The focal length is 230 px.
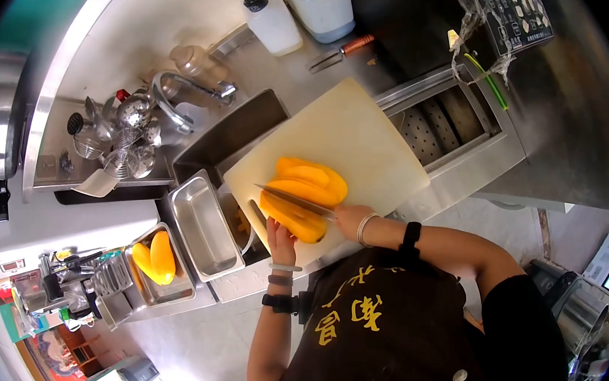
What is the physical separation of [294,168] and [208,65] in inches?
18.24

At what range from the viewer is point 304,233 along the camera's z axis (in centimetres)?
43.6

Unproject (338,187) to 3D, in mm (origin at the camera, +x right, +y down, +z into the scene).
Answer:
(69, -7, 456)

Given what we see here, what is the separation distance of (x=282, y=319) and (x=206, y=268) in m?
0.288

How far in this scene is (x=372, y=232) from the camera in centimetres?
37.7

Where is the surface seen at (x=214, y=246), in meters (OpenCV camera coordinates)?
(-0.257, 0.158, 0.600)

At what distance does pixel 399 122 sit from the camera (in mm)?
669

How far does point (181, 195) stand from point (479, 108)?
2.870ft

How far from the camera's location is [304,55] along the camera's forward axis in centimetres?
53.2

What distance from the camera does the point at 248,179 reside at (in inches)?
21.23

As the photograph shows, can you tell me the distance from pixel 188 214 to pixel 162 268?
218 millimetres

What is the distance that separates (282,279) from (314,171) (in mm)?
225

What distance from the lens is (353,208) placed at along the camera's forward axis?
415mm

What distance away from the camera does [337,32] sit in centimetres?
46.2

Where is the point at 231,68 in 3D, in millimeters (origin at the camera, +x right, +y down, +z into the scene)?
(-213, -366, 589)

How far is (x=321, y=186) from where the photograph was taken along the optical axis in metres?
0.458

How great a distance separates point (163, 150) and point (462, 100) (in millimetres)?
919

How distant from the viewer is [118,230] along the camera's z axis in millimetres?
868
